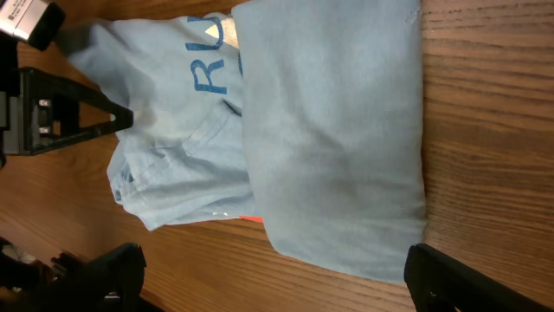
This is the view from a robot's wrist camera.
If I wanted my jaws lined up with the blue cloth at (331,50), how far would I slide sideways?
Right: 37 mm.
How much should the hand move up or down, in its own frame, to line up with the blue cloth at (331,50)?
Up: 57 mm.
How far should the end effector advance along its axis to be level with the blue cloth at (331,50)?
About 126 mm.
